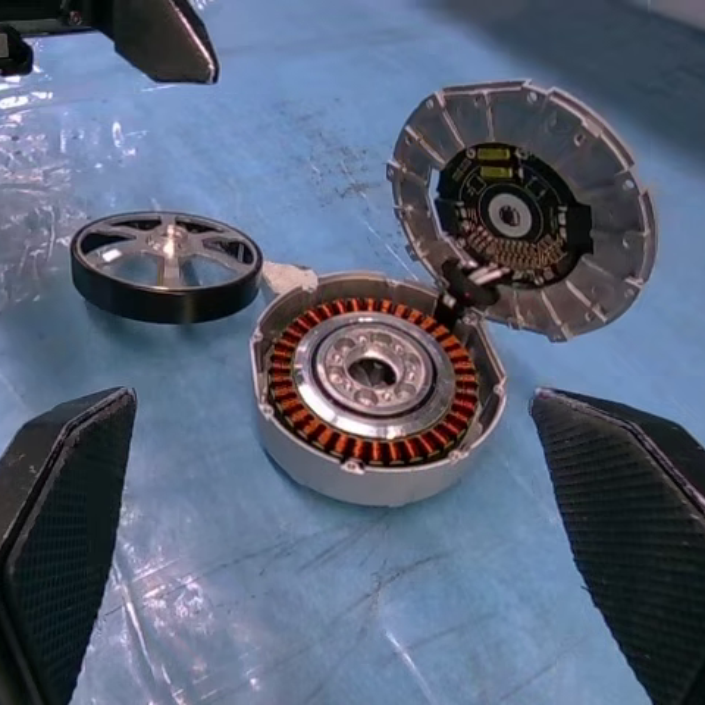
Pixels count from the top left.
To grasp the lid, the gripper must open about 88 millimetres.
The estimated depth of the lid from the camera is 178 millimetres.
